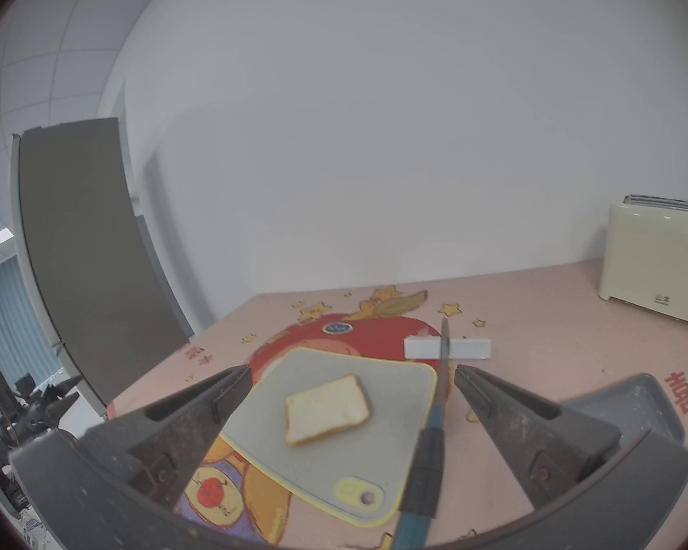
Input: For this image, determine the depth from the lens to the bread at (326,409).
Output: 0.234 metres
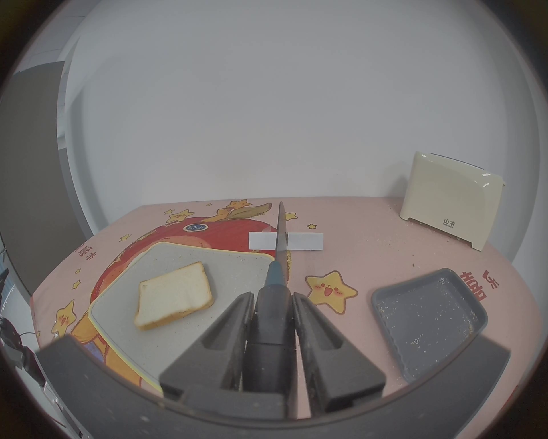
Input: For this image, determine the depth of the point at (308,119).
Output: 0.347 metres
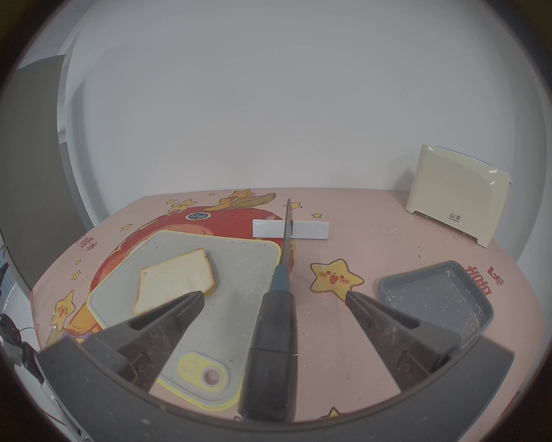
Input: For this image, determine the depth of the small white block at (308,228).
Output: 0.220 metres
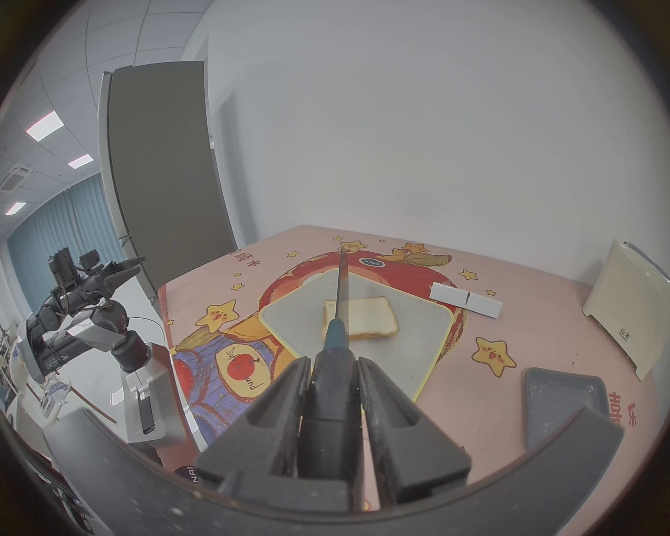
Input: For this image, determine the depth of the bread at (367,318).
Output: 0.246 metres
